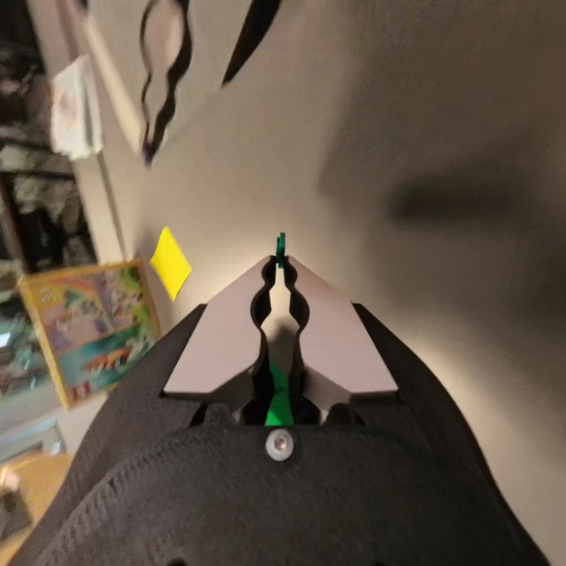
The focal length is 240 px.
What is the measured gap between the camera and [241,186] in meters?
0.22

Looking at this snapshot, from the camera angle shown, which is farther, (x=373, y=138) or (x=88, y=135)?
(x=88, y=135)

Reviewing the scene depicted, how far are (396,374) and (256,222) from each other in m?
0.18

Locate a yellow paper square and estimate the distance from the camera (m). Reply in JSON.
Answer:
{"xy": [170, 262], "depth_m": 0.343}

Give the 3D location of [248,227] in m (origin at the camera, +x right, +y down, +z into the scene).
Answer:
(-0.033, -0.053, 0.228)

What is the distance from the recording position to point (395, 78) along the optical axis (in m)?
0.13

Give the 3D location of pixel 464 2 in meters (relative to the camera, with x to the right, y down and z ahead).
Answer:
(0.083, -0.128, 0.108)

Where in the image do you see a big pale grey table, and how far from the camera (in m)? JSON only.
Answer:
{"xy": [397, 121], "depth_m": 0.135}

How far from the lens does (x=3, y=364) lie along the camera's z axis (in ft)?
13.69

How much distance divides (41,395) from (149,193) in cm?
539.3

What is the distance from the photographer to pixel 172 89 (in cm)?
12.6

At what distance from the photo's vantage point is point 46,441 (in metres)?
3.45

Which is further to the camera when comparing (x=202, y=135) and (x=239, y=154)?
(x=202, y=135)

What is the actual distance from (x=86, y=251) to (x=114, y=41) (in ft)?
10.89

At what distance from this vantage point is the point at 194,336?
3.19 inches

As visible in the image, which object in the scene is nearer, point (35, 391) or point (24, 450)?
point (24, 450)

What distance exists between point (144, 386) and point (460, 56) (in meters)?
0.19

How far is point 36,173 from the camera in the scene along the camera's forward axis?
73.19 inches

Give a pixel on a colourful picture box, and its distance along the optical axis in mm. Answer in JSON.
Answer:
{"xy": [89, 330], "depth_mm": 347}

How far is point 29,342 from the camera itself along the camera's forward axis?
469.3cm
